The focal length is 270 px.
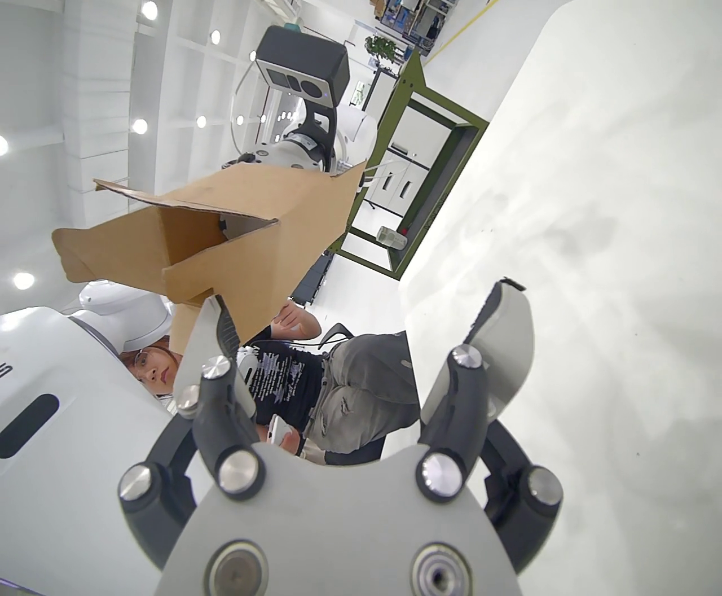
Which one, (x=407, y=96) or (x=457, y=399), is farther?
(x=407, y=96)

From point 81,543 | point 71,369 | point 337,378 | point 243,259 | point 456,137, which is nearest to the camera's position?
point 243,259

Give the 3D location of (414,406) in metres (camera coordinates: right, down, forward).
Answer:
(0.192, 0.329, 0.758)

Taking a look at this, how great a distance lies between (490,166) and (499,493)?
19.77 inches

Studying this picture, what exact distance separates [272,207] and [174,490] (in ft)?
0.427

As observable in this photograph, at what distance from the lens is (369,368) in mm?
698

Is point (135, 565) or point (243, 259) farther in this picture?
point (135, 565)

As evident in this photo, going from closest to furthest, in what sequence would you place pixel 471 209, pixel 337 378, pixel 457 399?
1. pixel 457 399
2. pixel 471 209
3. pixel 337 378

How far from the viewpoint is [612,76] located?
0.243 meters

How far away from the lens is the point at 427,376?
0.425 meters

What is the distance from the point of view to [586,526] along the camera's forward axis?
0.522 ft

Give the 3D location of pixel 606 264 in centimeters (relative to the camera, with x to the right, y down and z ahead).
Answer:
(21.7, -2.2, 20.9)

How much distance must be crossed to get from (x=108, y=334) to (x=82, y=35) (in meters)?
4.332

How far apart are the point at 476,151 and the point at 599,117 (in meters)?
0.275

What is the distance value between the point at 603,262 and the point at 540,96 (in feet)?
1.007

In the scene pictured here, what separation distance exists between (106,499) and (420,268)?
1.954 ft

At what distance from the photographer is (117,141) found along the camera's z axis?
340.5cm

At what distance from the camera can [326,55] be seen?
184 millimetres

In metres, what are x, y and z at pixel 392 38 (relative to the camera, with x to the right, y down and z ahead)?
(0.891, -4.765, 4.817)

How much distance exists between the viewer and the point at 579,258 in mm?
235

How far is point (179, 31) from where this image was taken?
3607 millimetres

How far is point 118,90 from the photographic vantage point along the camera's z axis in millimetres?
3154

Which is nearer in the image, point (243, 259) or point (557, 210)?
point (243, 259)
